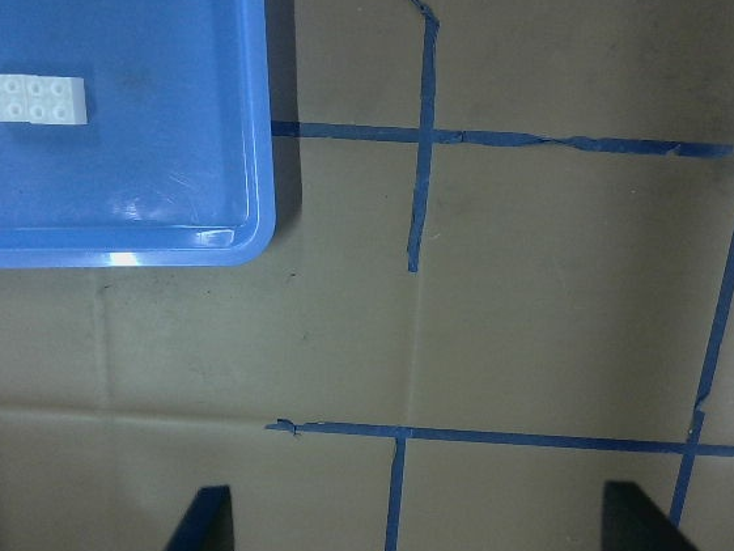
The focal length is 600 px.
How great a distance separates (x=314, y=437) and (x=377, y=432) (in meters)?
0.052

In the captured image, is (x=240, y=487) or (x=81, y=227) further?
(x=240, y=487)

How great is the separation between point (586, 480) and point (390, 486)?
6.48 inches

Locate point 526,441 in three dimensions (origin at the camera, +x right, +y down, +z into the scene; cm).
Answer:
(13.1, 13.7, 49.7)

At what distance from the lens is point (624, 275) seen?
45.5cm

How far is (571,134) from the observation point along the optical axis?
16.87 inches

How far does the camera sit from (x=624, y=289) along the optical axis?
45.8 cm

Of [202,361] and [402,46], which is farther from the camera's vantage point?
[202,361]

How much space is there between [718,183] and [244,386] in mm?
392

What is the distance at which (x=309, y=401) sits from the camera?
495 mm

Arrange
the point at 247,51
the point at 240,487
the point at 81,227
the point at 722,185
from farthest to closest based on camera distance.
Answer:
1. the point at 240,487
2. the point at 81,227
3. the point at 722,185
4. the point at 247,51

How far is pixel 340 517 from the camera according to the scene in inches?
20.61

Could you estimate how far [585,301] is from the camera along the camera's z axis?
0.462 m

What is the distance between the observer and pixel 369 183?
44.4 cm

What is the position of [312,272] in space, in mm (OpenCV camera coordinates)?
(-42, -2, 465)

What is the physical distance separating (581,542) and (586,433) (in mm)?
106

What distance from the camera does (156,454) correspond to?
20.23 inches

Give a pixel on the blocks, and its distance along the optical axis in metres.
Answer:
[33, 98], 0.418 metres
